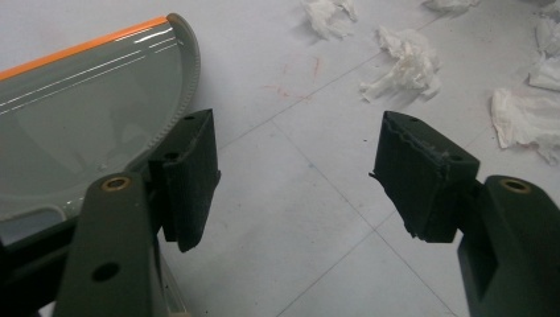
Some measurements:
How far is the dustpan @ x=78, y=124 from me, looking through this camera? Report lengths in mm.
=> It's about 185 mm away.
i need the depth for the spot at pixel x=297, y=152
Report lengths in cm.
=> About 17.7 cm from the camera.
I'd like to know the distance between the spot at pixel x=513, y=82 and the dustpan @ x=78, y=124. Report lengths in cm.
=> About 30.4 cm apart.
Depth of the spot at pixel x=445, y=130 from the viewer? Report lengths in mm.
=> 186 mm from the camera.
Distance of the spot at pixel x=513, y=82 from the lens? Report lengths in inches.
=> It's about 8.2 in away.
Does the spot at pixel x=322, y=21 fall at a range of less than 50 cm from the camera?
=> yep
